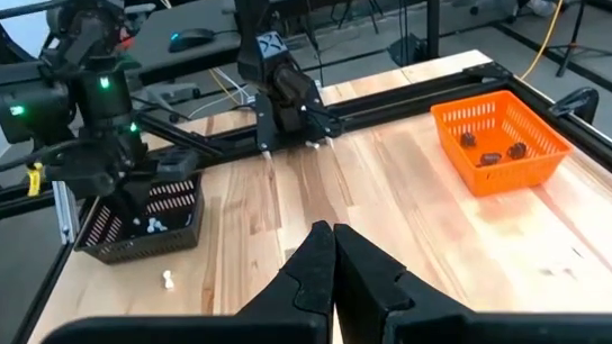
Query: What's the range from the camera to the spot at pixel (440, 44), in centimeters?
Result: About 280.6cm.
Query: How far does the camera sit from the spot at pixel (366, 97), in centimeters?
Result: About 67.0cm.
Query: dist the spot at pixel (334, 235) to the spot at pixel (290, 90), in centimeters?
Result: About 48.8cm.
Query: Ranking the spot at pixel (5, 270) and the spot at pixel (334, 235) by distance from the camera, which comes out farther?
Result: The spot at pixel (5, 270).
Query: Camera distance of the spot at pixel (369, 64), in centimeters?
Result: About 277.4cm.
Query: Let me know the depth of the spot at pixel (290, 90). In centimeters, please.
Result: About 56.0cm.
